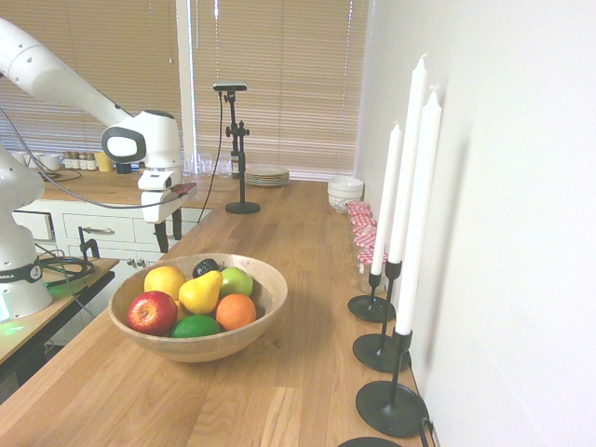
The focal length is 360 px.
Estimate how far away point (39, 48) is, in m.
0.806
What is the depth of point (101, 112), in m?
0.937
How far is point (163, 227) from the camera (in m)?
0.911
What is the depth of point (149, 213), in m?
0.856
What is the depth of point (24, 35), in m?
0.796
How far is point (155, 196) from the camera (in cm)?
85.0
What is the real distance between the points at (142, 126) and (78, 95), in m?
0.199
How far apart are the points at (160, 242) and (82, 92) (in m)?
0.411
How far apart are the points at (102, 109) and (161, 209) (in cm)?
31.4
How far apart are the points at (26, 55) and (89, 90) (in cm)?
14.0
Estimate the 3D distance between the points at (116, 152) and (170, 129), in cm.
13.5
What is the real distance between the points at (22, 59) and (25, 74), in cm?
3.0
